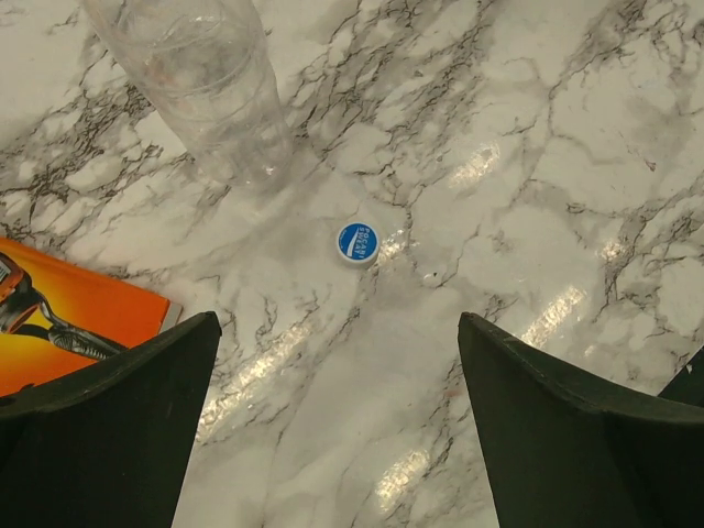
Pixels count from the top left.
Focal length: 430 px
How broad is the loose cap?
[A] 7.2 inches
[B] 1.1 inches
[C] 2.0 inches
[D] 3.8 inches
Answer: B
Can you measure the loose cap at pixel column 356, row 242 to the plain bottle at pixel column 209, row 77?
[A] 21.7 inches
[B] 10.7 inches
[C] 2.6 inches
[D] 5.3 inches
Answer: D
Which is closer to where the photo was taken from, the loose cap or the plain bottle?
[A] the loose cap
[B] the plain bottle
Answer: B
